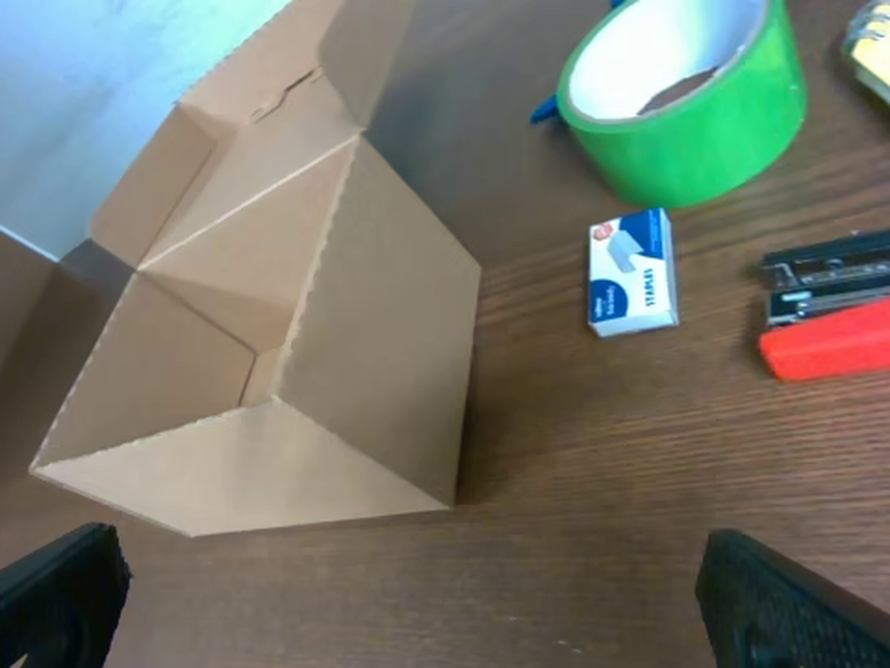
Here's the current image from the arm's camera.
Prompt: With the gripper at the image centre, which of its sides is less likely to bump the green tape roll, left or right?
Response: Left.

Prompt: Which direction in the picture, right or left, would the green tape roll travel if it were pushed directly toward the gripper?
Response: Left.

